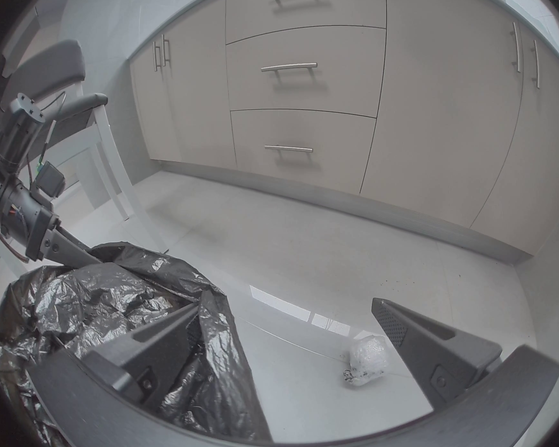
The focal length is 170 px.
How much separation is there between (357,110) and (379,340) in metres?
0.48

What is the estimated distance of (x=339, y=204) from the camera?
56.6 cm

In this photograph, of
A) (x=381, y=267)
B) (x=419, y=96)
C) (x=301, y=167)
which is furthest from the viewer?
(x=301, y=167)

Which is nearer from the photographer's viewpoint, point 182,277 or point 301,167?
point 182,277

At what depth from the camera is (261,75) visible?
36.6 cm

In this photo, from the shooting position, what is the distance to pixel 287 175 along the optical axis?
53.4 centimetres

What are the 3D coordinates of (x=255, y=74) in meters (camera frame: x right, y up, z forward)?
(-0.073, 0.423, 0.370)

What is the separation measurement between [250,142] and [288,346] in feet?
1.87

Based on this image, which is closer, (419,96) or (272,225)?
(419,96)

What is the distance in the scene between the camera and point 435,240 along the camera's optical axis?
17.59 inches

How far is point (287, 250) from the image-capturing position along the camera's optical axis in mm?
452

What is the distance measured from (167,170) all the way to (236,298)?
1.08 metres

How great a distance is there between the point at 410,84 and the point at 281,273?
537 mm

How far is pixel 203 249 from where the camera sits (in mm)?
461

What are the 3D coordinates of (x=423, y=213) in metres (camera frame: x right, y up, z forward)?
(0.416, 0.028, 0.382)

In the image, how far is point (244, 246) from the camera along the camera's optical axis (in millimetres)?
470

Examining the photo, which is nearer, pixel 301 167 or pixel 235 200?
pixel 301 167

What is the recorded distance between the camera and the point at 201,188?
0.76m

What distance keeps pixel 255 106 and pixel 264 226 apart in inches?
14.78

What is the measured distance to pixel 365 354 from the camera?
20.6 cm

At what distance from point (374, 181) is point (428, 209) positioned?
18.5 cm

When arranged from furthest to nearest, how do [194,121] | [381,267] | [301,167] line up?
1. [194,121]
2. [301,167]
3. [381,267]

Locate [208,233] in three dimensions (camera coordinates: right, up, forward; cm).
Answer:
(-22.8, -3.4, 51.3)
